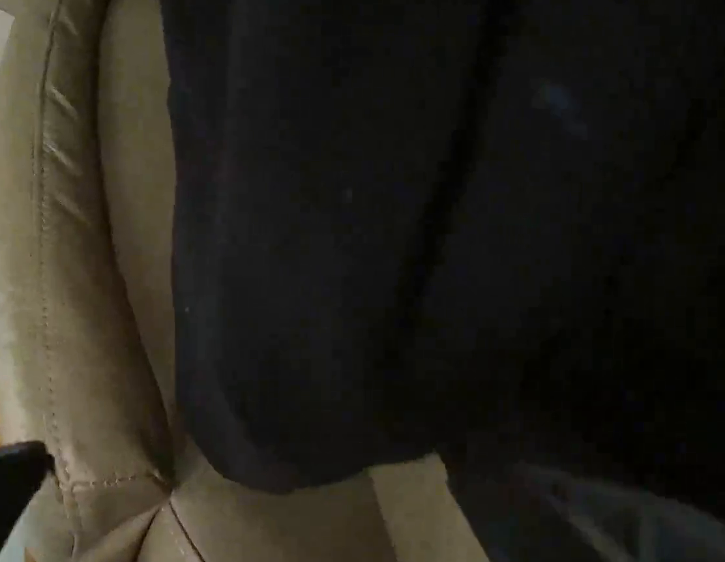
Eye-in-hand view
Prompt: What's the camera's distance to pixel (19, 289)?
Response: It's 258 millimetres away.

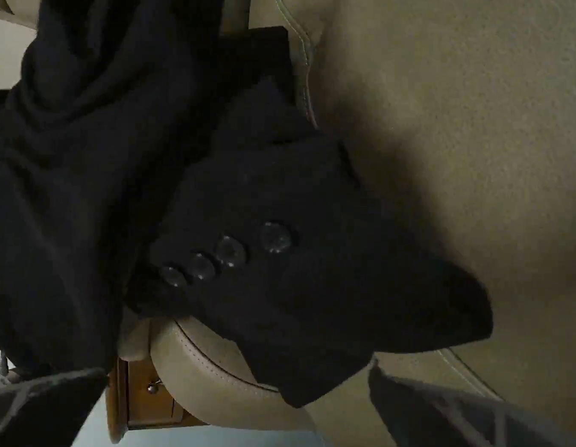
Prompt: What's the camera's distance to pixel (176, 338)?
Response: It's 327 millimetres away.

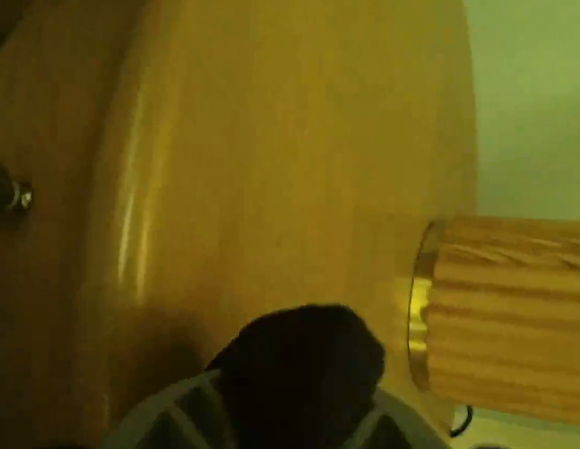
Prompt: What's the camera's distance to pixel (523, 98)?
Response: It's 581 millimetres away.

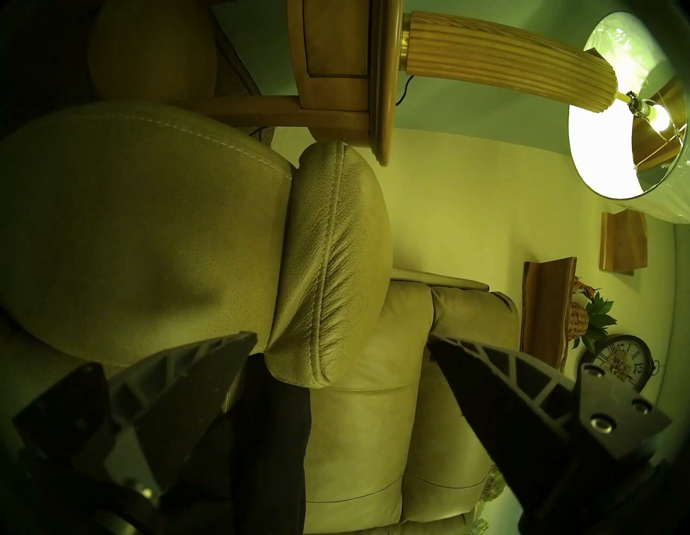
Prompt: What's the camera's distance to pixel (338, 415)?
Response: It's 543 millimetres away.

